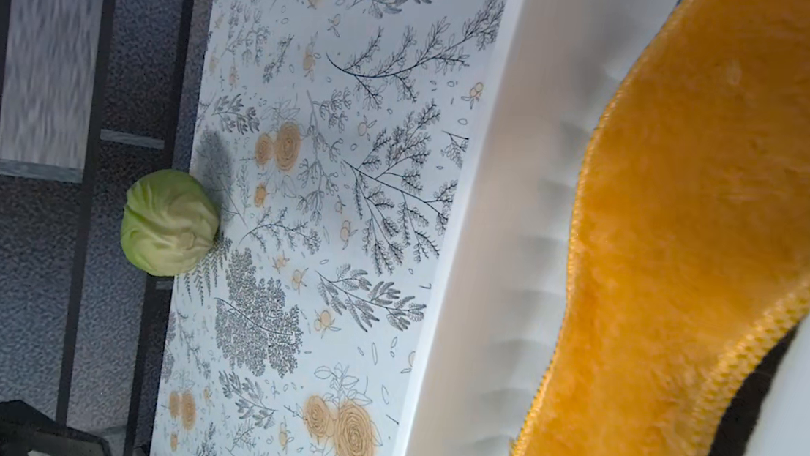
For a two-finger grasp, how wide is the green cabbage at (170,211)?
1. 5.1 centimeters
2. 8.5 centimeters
2

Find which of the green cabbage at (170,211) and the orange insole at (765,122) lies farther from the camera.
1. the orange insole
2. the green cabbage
2

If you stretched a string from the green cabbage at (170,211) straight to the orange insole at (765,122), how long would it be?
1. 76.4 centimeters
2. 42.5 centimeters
2

